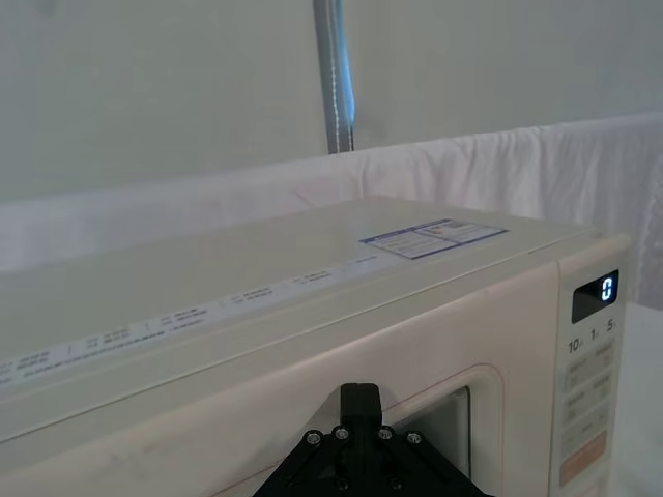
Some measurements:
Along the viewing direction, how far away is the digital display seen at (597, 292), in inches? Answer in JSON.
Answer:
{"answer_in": 10.4}
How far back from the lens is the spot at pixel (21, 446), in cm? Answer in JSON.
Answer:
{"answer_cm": 14.5}
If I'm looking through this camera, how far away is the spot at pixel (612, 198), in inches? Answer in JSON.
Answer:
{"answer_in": 32.6}
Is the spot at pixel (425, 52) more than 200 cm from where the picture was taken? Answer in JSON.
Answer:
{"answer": false}
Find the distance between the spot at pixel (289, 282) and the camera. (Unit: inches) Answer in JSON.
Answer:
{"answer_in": 9.6}
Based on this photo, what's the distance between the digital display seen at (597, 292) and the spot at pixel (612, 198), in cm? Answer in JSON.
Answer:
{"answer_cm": 70.1}
